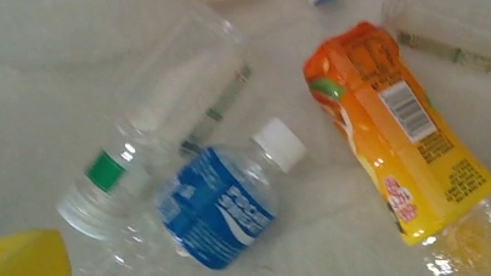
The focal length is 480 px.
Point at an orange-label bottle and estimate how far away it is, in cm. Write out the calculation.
Position in the image: (428, 176)
Endpoints: (329, 40), (457, 218)
Span in pixels = √((457 - 329)² + (218 - 40)²) = 219 px
True span ≈ 12.1 cm
Depth = focal length × true span / span in pixels = 480 × 12.1 / 219 = 26.5 cm
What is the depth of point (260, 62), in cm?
36.0
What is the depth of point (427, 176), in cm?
25.4
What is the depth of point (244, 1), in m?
0.380
